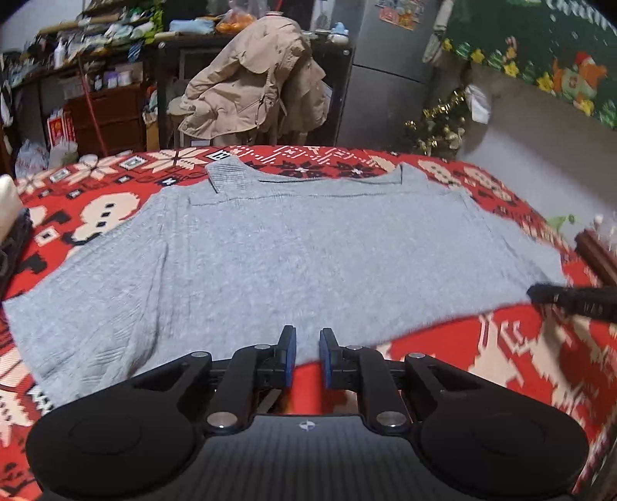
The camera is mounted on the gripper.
**Work out which of the point at 390,89 and the point at 288,114 is closer to the camera. Answer in a sentence.**
Between the point at 390,89 and the point at 288,114, the lens is nearest to the point at 288,114.

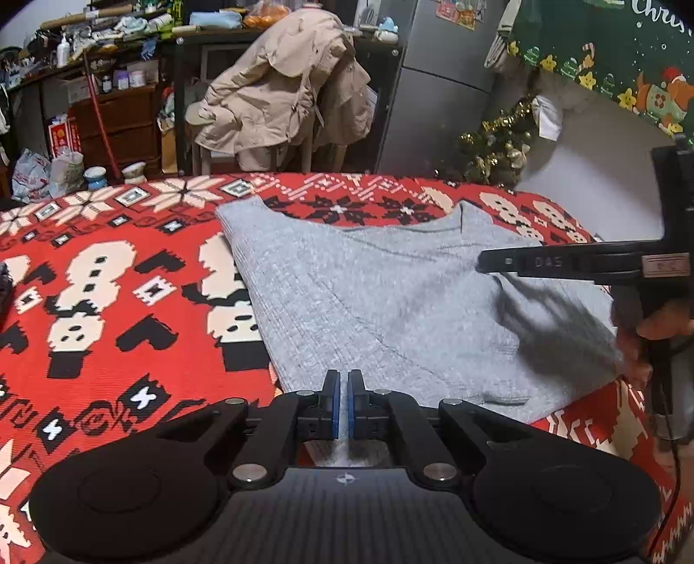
**Work out which of the point at 564,189 and the point at 616,259 is closer to the camera. Answer in a sentence.**
Between the point at 564,189 and the point at 616,259, the lens is nearest to the point at 616,259.

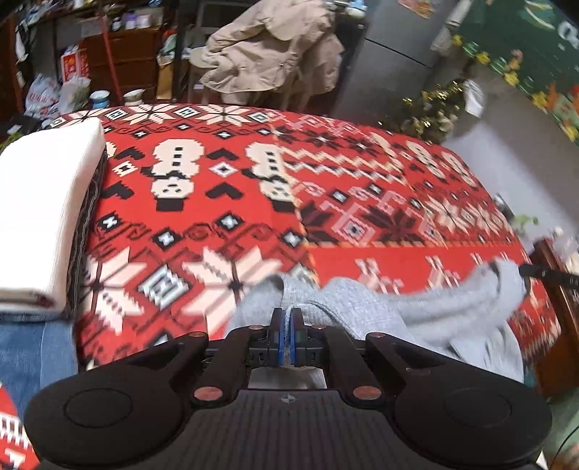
**Work out which of the point at 304,73 and the point at 321,178 is closer to the camera. Answer in a sentence.**
Between the point at 304,73 and the point at 321,178, the lens is nearest to the point at 321,178.

